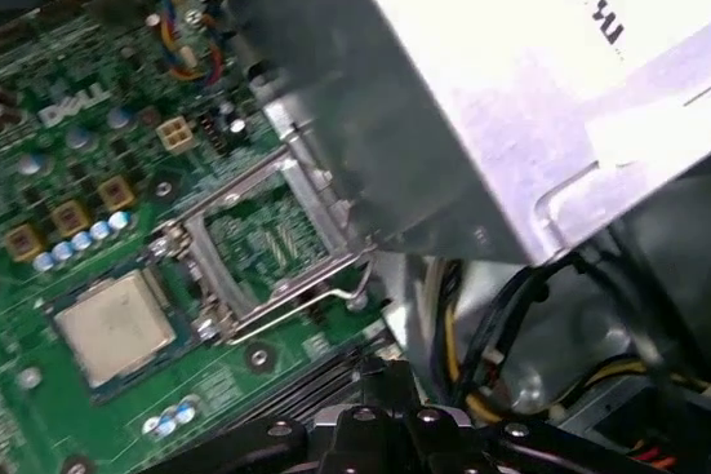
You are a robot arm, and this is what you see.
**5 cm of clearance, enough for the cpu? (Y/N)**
Y

